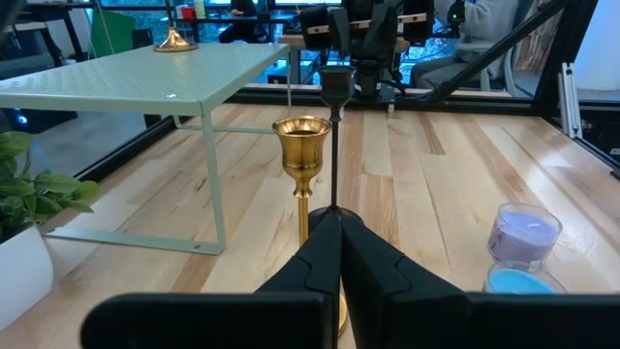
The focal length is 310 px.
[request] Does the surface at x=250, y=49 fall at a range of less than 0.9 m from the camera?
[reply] yes
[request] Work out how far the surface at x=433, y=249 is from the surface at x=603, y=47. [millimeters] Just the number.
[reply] 4168
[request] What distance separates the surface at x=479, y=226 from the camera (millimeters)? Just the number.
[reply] 351
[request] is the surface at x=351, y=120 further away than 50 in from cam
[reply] no
